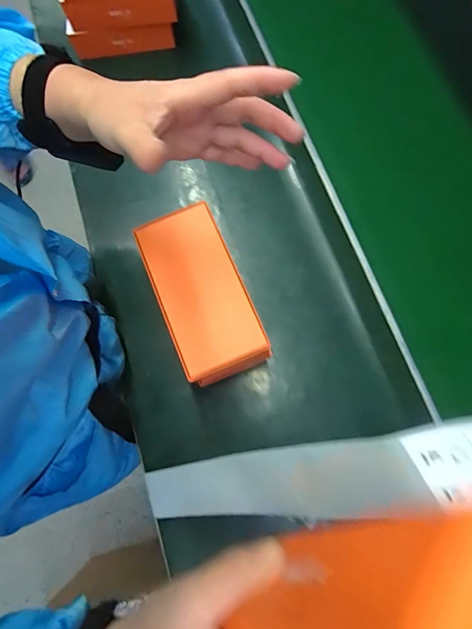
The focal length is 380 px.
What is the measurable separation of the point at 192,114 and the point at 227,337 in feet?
0.72

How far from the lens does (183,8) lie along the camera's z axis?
0.70 metres

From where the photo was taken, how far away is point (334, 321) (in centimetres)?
56.8

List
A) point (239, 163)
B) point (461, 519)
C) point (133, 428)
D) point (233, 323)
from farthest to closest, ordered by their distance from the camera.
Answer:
point (133, 428)
point (233, 323)
point (239, 163)
point (461, 519)

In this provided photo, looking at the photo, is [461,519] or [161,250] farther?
[161,250]

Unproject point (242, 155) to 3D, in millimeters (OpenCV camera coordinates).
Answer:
(5, -130, 304)

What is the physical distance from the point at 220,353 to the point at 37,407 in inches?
6.68

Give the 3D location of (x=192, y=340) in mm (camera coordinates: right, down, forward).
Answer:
(-45, 26, 399)

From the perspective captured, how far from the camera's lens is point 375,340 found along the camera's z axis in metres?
0.57

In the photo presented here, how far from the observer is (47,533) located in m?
1.10

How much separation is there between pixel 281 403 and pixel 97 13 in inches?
27.25

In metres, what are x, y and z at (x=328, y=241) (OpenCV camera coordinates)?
(0.146, -0.115, 0.596)

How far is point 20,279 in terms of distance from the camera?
0.845 feet

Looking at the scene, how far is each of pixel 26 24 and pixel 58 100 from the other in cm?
11.5

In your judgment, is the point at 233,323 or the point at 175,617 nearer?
the point at 175,617

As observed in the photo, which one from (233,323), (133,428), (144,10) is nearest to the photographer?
(233,323)

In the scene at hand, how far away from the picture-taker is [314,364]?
56.0cm

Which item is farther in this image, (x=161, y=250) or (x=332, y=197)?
(x=332, y=197)

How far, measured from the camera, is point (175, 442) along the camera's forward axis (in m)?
0.54

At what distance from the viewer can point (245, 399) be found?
55.4 centimetres

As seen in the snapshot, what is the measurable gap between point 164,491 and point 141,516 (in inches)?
30.92

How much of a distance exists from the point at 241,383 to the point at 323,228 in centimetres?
27.1

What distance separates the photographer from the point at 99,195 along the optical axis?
2.165ft
